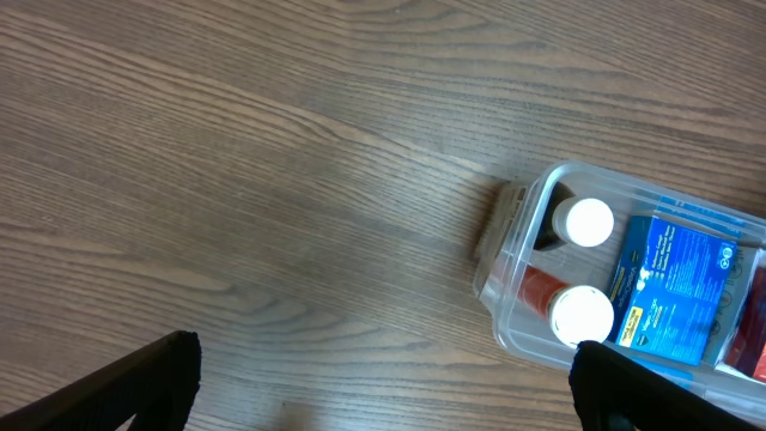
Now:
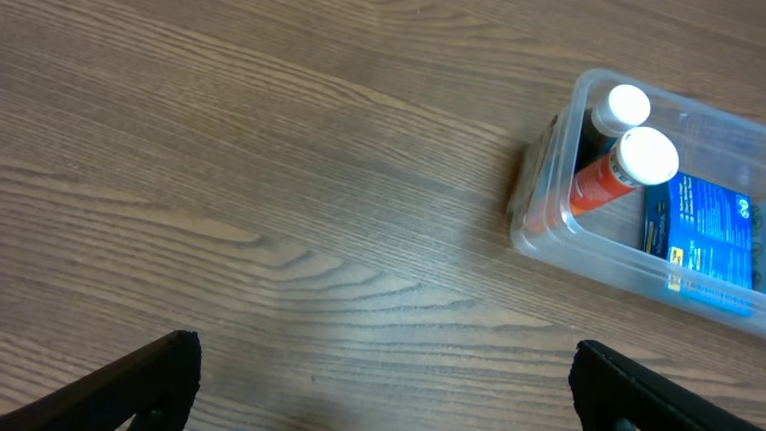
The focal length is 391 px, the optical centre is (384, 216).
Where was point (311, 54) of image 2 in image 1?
[271, 79]
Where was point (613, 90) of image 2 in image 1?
[574, 206]
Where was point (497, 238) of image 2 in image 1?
[459, 285]
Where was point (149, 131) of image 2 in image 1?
[111, 180]
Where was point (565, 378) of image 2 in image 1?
[505, 406]
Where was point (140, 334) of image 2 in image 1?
hidden
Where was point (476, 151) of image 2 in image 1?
[449, 192]
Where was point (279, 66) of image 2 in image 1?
[236, 97]
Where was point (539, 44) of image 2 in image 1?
[542, 50]
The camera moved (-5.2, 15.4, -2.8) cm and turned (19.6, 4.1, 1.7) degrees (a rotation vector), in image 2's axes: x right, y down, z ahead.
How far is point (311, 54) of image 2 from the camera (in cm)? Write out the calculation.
Same point in image 1: (271, 79)
Lens distortion: small
With the camera's turn undone = (271, 79) rotated by (-19.6, -4.1, -1.7) degrees = (245, 220)
Disparity in y = 220 - 54 = 166 px
Pixels from centre = 220 - 216 = 4 px
Depth = (focal length * move down - pixels from centre * move ahead) / disparity = (391 * 15.4 - 4 * (-2.8)) / 166 = (6021.4 - (-11.2)) / 166 = 6032.6 / 166 = 36.3 cm
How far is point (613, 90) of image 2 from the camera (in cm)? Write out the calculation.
Same point in image 1: (574, 206)
Lens distortion: small
With the camera's turn undone = (574, 206) rotated by (-19.6, -4.1, -1.7) degrees = (550, 337)
Disparity in y = 337 - 90 = 247 px
Pixels from centre = 337 - 216 = 121 px
Depth = (focal length * move down - pixels from centre * move ahead) / disparity = (391 * 15.4 - 121 * (-2.8)) / 247 = (6021.4 - (-338.8)) / 247 = 6360.2 / 247 = 25.7 cm
